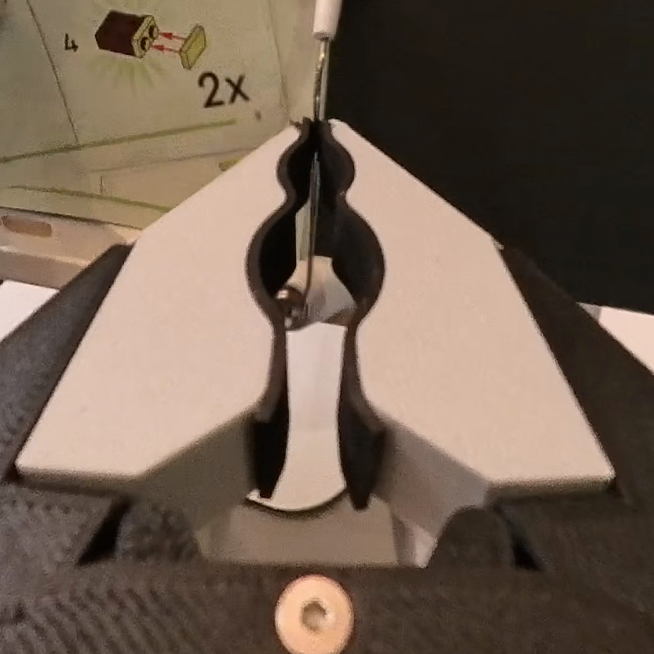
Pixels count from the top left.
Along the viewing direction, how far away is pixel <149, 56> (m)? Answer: About 0.157 m
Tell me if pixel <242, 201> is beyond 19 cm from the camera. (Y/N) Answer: N
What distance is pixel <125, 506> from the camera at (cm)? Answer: About 6.8 cm
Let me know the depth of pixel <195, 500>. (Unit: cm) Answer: About 7.4 cm
